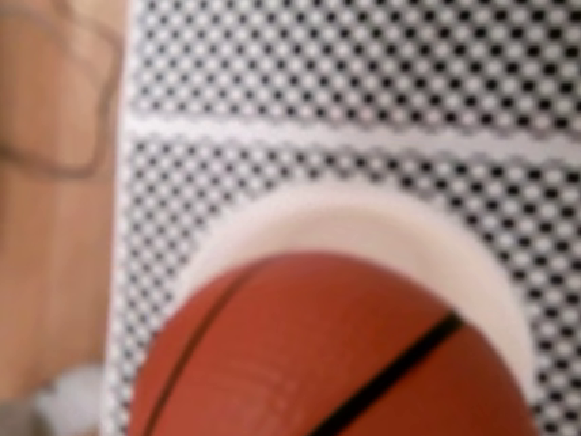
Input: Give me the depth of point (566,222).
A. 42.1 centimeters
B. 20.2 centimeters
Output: B.
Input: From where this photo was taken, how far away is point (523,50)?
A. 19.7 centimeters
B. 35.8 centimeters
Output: A.
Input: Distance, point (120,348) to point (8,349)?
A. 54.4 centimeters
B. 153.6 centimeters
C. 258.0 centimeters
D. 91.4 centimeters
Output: D.
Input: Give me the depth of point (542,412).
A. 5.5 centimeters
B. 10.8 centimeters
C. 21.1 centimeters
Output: C.
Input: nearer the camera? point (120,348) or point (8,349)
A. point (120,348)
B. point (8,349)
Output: A.
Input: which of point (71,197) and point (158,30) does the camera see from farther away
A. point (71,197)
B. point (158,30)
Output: A.
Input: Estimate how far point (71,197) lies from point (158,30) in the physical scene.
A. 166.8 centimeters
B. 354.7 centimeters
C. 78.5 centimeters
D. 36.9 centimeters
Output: C.
